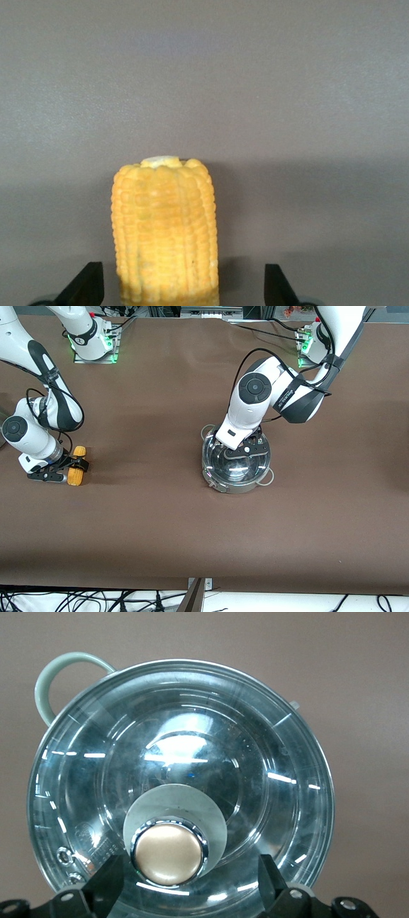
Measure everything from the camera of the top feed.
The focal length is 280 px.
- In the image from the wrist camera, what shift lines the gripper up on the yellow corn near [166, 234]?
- Left by 0.6 centimetres, then up by 3.7 centimetres.
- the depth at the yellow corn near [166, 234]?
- 11.9 centimetres.
